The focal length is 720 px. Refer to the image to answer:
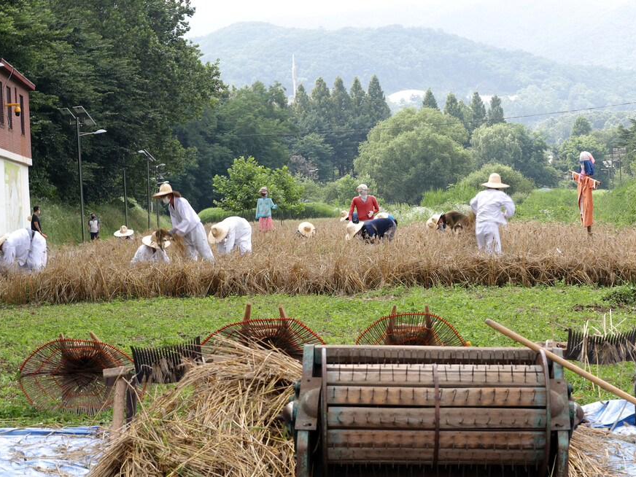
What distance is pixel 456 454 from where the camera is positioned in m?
3.50

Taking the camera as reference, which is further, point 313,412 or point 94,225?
point 94,225

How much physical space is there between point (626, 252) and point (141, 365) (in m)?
9.99

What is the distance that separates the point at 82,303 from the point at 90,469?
25.8ft

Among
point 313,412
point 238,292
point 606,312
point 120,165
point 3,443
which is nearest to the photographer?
point 313,412

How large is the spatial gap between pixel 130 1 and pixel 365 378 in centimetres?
4455

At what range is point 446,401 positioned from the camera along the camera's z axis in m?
3.49

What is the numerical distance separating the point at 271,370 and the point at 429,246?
29.7 ft

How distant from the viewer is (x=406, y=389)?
137 inches

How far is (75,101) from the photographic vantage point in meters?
35.8

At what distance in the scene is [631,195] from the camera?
24.8m

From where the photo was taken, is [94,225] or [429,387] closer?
[429,387]

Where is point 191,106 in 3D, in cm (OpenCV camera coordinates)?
(-808, -841, 4616)

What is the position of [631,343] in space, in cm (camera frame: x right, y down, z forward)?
(217, 72, 501)

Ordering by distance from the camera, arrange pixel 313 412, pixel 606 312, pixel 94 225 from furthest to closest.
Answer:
pixel 94 225, pixel 606 312, pixel 313 412

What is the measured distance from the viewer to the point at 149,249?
13452 mm

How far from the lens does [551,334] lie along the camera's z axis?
24.8ft

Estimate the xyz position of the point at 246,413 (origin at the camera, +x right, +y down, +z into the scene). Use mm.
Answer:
(-407, 994, 4096)

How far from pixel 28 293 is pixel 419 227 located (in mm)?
10047

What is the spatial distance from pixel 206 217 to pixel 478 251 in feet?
177

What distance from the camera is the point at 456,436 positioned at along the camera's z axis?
347 cm

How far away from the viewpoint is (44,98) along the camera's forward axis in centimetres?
3327

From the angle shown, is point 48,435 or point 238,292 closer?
point 48,435
